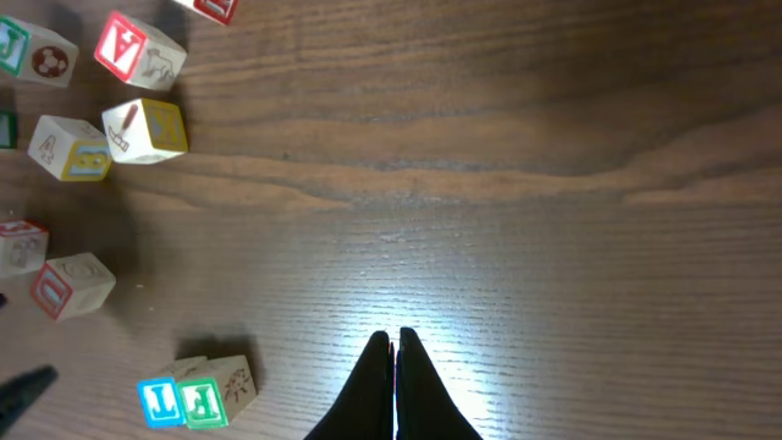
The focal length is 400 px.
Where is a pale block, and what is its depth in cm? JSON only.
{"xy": [69, 146], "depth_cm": 23.6}
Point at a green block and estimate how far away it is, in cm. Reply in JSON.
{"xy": [199, 391], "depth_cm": 22.7}
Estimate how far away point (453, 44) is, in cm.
20.1
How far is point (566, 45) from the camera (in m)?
0.187
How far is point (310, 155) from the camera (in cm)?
22.8
